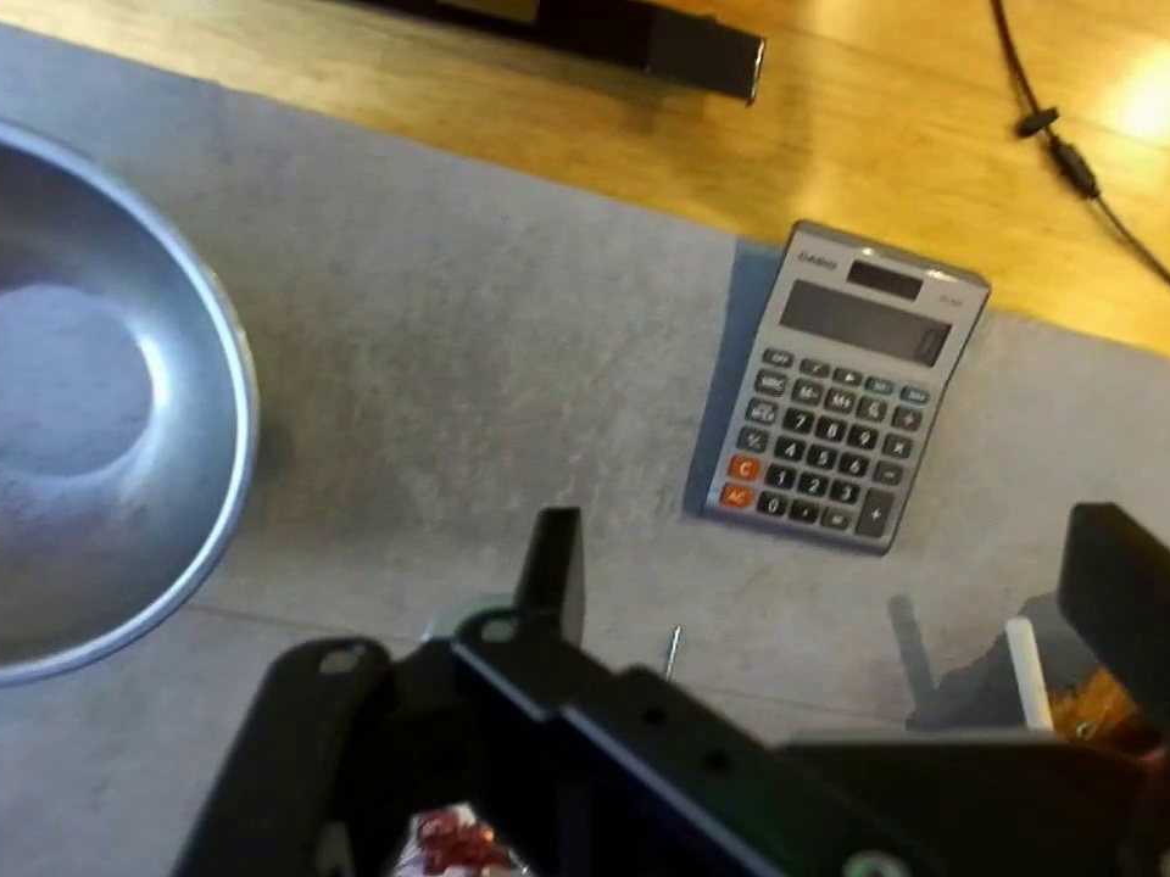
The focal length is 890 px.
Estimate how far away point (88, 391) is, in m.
0.377
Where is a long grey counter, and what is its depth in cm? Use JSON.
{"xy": [453, 305], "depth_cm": 40.2}
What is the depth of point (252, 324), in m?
0.390
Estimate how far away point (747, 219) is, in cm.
44.3
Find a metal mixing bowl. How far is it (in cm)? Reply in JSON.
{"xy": [49, 376], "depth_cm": 37.3}
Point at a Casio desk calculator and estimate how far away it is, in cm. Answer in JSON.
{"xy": [847, 391], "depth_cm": 42.7}
